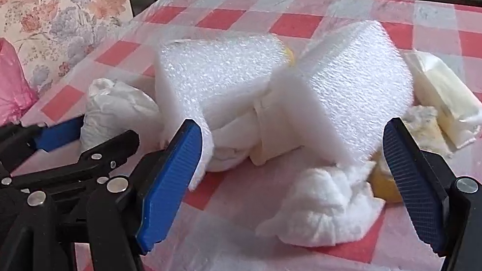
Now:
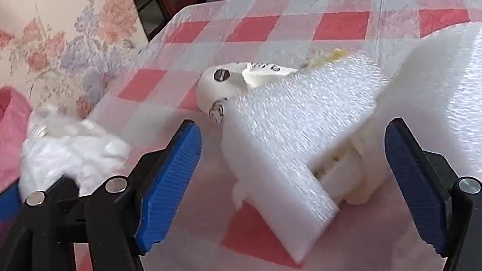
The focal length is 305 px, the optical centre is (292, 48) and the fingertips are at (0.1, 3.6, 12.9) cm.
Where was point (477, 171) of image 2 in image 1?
[345, 142]
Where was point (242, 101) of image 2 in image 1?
[166, 49]
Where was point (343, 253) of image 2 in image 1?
[239, 203]
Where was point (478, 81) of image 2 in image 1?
[357, 66]
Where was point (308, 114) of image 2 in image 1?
[214, 70]
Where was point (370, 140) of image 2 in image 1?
[270, 108]
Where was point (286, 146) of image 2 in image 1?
[190, 90]
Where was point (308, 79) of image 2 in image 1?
[221, 45]
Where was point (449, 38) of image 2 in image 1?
[345, 30]
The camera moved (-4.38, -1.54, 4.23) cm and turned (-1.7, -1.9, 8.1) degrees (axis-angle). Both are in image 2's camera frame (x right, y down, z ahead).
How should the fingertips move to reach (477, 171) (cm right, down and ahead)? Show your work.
In image 1: (345, 142)
Lens distortion: too large to triangulate
Depth ~ 11.0 cm
Right of the camera ~ 8.3 cm
Down from the camera ~ 5.5 cm
From the fingertips = (right, down, depth) - fingertips = (8.3, 5.5, 11.0) - (0.1, 3.6, 12.9) = (8.2, 1.9, -1.9) cm
Would the fingertips close on that exact spot? no
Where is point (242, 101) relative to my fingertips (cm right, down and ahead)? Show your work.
In image 1: (166, 49)
Lens distortion: too large to triangulate
Depth ~ 11.9 cm
Right of the camera = (x - centre x) * depth / focal length = (242 - 292) * 11.9 / 305 = -2.0 cm
Down from the camera = (y - centre y) * depth / focal length = (101 - 48) * 11.9 / 305 = 2.1 cm
From the fingertips = (right, down, depth) - fingertips = (-2.0, 2.1, 11.9) - (0.1, 3.6, 12.9) = (-2.1, -1.5, -1.0) cm
Would the fingertips close on that exact spot? maybe
